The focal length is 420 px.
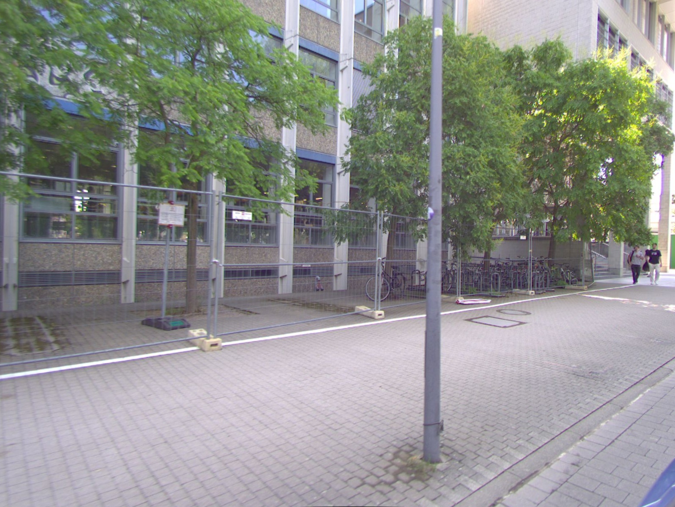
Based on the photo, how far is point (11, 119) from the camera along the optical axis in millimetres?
5435

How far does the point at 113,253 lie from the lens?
12539 mm

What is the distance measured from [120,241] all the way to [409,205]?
348 inches

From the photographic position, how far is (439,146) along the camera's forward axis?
2.83 m

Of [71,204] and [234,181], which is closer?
[234,181]

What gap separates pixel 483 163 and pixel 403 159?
175cm

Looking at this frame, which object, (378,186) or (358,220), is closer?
(378,186)

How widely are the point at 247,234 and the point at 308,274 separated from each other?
297 cm

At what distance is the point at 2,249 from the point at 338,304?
8.68 meters

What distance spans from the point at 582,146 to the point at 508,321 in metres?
7.98

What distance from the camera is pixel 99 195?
12384 millimetres

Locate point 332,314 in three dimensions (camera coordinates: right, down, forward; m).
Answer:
(-0.08, 1.16, 8.33)

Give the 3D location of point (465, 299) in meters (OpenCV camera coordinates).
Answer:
(3.20, 1.11, 10.36)

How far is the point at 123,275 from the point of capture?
41.3ft

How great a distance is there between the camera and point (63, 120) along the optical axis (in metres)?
5.39

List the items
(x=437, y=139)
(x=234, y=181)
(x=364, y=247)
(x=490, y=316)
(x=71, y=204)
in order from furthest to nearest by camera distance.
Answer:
(x=364, y=247)
(x=71, y=204)
(x=490, y=316)
(x=234, y=181)
(x=437, y=139)

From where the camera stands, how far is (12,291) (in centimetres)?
1080

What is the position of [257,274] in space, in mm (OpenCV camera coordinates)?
(-3279, 835, 17566)

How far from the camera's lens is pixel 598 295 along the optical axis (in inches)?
493

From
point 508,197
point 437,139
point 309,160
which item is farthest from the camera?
point 309,160

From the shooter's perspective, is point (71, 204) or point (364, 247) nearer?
point (71, 204)

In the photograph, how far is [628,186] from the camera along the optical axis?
10996mm

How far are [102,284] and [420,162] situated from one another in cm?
967
